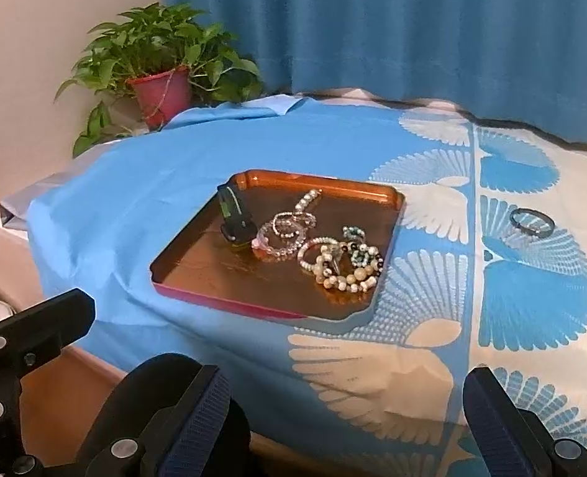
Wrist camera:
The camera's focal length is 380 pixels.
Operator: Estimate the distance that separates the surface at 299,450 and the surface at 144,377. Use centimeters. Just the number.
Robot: 22.4
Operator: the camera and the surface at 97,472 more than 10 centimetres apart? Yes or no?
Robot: no
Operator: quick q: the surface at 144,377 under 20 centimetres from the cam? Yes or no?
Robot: no
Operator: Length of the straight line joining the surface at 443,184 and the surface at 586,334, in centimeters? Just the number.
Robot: 29.7
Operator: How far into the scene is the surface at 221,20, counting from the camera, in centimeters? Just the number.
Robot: 81.6
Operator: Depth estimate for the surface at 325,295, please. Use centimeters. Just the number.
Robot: 36.3
